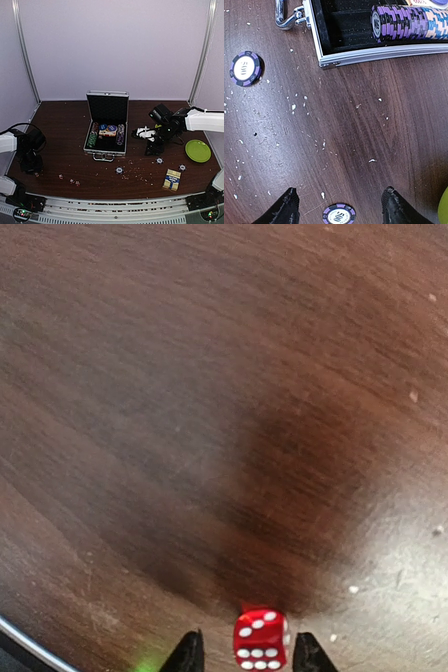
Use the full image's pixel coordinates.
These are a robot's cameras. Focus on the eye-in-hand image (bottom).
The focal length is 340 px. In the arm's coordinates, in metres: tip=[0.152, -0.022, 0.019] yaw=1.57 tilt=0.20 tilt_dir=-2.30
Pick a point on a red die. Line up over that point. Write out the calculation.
Red die: pixel (261, 639)
Going straight down, the gripper lands at: (250, 635)
Error right in the image ≈ 0.003 m
Error up in the image ≈ -0.001 m
Image right, in the arm's axes = (cos(yaw), sin(yaw)) = (cos(1.57), sin(1.57)) = (0.001, 1.000)
Image up, in the arm's axes = (-sin(yaw), cos(yaw)) = (-1.000, 0.001)
Move = error right × image right + error up × image up = 0.003 × (0.001, 1.000) + (-0.001) × (-1.000, 0.001) = (0.001, 0.003) m
Goal = tip + move = (0.152, -0.022) + (0.001, 0.003) = (0.153, -0.019) m
Length of the move = √(0.001² + 0.003²) = 0.003 m
Lined up already (within 0.02 m)? 0.003 < 0.02, so yes
